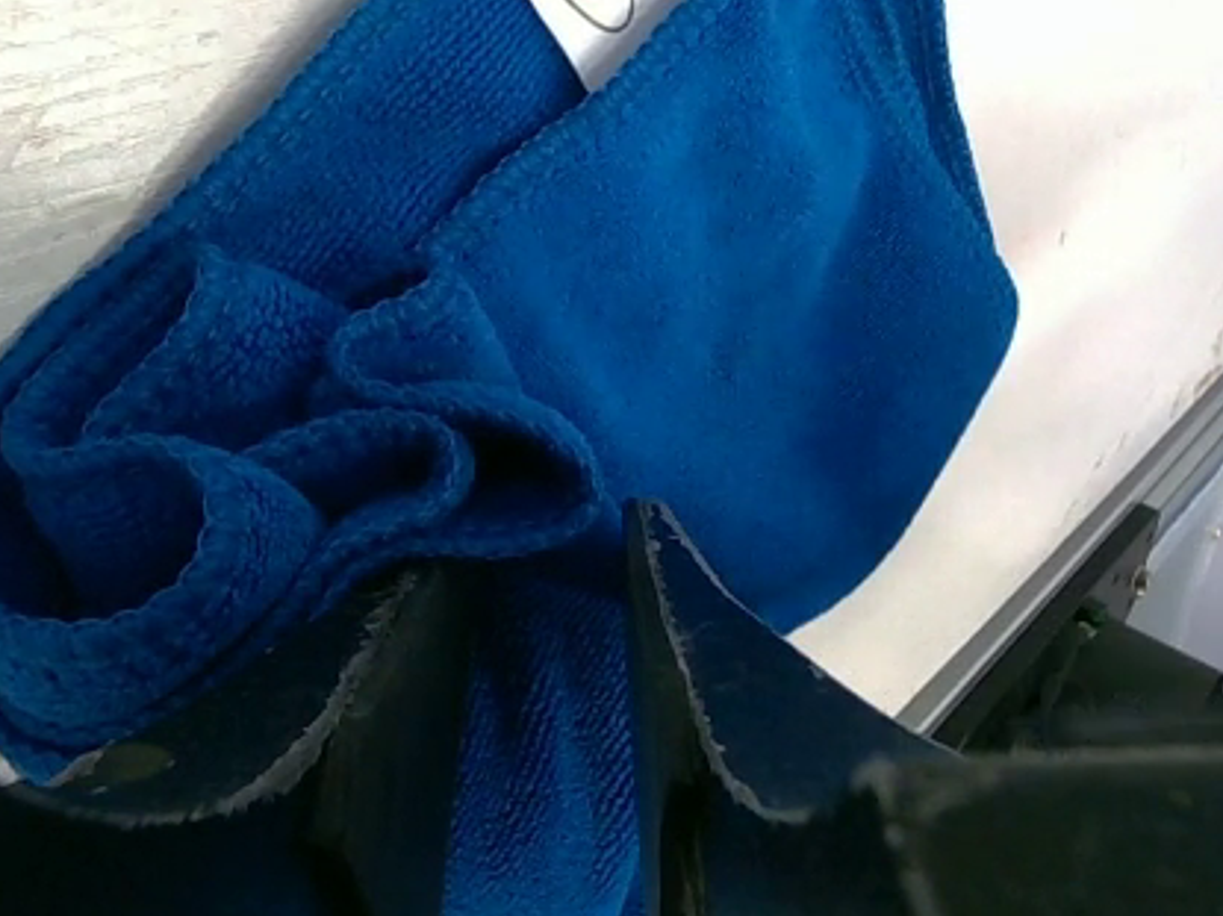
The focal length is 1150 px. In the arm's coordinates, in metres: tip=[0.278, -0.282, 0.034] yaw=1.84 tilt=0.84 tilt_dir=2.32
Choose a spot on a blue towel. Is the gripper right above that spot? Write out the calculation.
Blue towel: pixel (744, 257)
Where the gripper would land: (548, 514)
Gap right in the picture: about 0.057 m
Gap up in the picture: about 0.013 m
Picture right, in the arm's axes = (cos(yaw), sin(yaw)) = (cos(1.84), sin(1.84)) = (-0.266, 0.964)
Picture up, in the arm's axes = (-sin(yaw), cos(yaw)) = (-0.964, -0.266)
Move = gap right * picture right + gap up * picture up = 0.057 * (-0.266, 0.964) + 0.013 * (-0.964, -0.266) = (-0.028, 0.051) m
Goal = tip + move = (0.278, -0.282) + (-0.028, 0.051) = (0.250, -0.231) m
Distance to move = sqrt((-0.028)^2 + 0.051^2) = 0.058 m
Lined up (within 0.02 m)? 0.058 >= 0.02, so no
